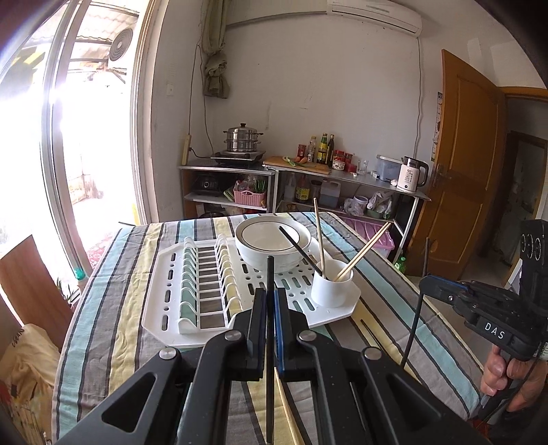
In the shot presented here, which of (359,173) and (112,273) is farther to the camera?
(359,173)

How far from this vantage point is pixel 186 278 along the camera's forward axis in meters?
0.386

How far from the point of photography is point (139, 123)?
989mm

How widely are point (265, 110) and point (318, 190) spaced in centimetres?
82.1

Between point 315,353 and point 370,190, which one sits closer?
point 315,353

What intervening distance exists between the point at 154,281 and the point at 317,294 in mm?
312

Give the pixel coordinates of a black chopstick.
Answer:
(270, 274)

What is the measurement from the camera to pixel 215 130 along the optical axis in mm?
1659

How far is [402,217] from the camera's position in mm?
1464

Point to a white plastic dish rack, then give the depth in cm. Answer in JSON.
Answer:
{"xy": [164, 294], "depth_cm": 34.4}

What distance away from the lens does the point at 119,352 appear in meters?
0.228

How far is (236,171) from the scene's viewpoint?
134.5 centimetres

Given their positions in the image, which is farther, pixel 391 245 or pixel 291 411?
pixel 391 245

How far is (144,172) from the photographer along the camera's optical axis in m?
1.174

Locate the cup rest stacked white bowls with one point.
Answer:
[270,245]

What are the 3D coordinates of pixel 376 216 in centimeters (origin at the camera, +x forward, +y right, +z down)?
(156.6, 85.7, -18.8)

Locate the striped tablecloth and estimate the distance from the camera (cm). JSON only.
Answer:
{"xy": [112, 291], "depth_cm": 33.2}

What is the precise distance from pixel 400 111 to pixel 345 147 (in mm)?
618

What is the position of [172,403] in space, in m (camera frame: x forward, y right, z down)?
(0.048, -0.033, 0.054)

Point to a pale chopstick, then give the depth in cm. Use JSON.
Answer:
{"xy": [286, 403], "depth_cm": 20.8}

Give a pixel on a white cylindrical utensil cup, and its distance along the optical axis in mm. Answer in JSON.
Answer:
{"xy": [330, 285], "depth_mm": 326}

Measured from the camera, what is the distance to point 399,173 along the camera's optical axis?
1.313 m

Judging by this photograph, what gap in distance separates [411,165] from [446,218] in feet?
1.949
